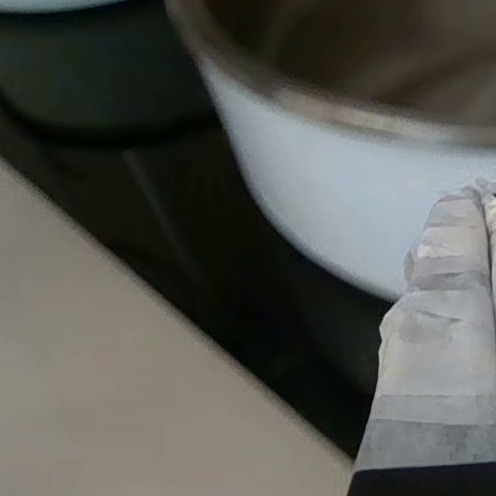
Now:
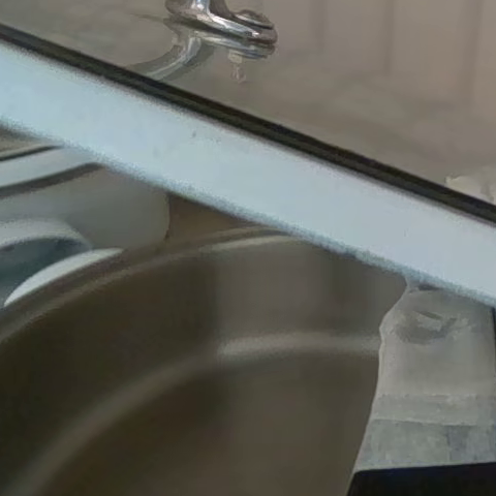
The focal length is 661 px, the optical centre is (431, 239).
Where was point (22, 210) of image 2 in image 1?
out of view
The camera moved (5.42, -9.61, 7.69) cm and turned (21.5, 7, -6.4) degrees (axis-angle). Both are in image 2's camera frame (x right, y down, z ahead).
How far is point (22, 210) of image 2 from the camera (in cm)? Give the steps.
In image 1: out of view, so can't triangulate
Estimated depth ≈ 41.0 cm
